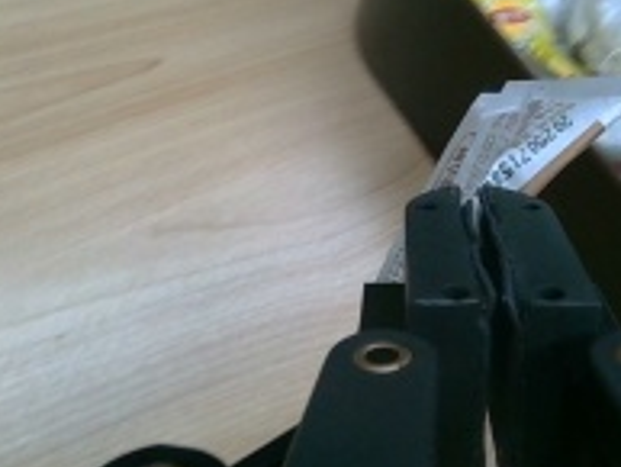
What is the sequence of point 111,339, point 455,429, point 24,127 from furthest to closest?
point 24,127 → point 111,339 → point 455,429

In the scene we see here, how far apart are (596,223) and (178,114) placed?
13.2 cm

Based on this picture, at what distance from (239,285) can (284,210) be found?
28 mm

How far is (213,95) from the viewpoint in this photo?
23.2 cm

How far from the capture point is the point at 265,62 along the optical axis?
242mm

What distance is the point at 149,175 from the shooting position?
0.707 ft

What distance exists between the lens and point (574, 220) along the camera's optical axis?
0.590 ft

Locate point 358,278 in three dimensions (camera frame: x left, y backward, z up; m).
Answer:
(-0.015, -0.210, -0.013)

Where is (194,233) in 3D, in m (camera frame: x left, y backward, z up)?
(0.033, -0.209, 0.000)

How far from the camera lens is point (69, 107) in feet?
0.731

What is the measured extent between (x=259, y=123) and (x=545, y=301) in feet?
0.547

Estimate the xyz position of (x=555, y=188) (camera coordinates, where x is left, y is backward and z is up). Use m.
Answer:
(-0.066, -0.181, 0.012)

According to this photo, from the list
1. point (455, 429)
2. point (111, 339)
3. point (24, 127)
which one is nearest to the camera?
point (455, 429)

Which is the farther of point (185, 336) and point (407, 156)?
point (407, 156)

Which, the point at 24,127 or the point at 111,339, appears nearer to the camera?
the point at 111,339

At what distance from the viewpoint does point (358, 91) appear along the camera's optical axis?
241mm

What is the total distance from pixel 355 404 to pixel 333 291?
142 mm

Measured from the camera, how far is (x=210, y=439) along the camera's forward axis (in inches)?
7.24

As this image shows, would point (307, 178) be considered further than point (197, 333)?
Yes

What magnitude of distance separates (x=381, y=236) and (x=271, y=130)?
5.0 cm

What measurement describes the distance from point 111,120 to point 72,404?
8.7 centimetres

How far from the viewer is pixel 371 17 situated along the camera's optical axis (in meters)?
0.230

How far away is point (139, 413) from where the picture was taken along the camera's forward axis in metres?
0.185
